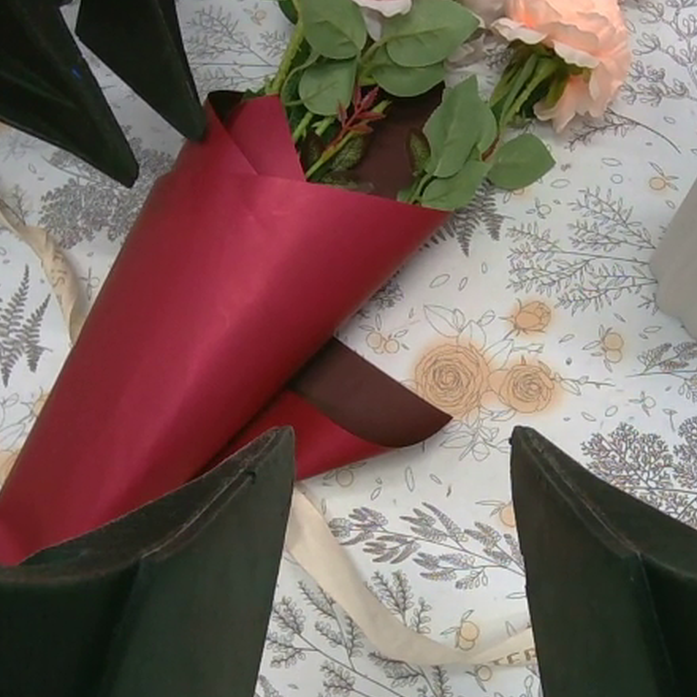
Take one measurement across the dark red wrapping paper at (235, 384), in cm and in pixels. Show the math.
Real size ≈ 13.4 cm
Opposite edges: (91, 313), (317, 425)
Size in pixels = √((317 − 91)² + (425 − 313)²) = 252 px
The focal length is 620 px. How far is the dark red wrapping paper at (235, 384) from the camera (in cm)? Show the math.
Distance from the camera = focal length × real size ÷ size in pixels = 620 × 13.4 ÷ 252 = 33.0 cm
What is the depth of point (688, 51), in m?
0.368
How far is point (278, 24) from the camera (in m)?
0.411
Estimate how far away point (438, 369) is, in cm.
34.0
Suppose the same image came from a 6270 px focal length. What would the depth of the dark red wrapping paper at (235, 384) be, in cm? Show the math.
Distance from the camera = focal length × real size ÷ size in pixels = 6270 × 13.4 ÷ 252 = 333.4 cm
